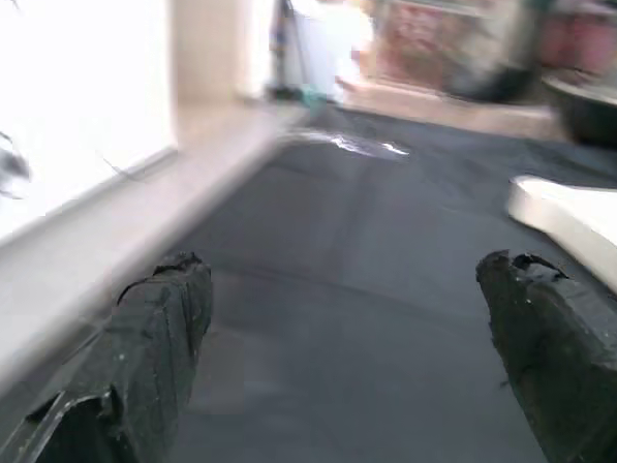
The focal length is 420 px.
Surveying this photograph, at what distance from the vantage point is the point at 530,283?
8.2cm

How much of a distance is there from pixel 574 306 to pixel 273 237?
30.9cm

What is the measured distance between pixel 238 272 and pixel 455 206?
26.1 cm

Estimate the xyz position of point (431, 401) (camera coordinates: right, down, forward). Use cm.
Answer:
(7.0, 9.6, 23.8)

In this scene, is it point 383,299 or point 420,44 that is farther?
point 420,44

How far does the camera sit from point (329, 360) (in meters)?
0.258

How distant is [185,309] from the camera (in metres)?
0.086

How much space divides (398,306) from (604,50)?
87.7 centimetres

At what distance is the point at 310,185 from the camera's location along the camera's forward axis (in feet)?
1.545

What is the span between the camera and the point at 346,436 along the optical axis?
21.5cm

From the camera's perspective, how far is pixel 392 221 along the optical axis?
416mm

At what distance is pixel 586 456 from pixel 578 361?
0.047 feet

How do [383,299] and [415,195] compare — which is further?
[415,195]

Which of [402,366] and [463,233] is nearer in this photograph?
[402,366]

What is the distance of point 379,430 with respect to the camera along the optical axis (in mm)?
220

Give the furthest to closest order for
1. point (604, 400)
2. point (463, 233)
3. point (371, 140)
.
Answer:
point (371, 140), point (463, 233), point (604, 400)

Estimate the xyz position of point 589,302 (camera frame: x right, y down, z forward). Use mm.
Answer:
(50, 12, 74)

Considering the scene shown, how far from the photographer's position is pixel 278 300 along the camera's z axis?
0.301 m

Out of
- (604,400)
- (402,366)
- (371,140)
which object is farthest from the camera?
(371,140)

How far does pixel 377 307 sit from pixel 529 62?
97.5 cm

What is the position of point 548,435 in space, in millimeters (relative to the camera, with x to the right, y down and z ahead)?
(43, 37, 75)

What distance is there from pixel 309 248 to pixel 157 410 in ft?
0.963

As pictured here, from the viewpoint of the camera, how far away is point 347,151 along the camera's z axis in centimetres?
57.2
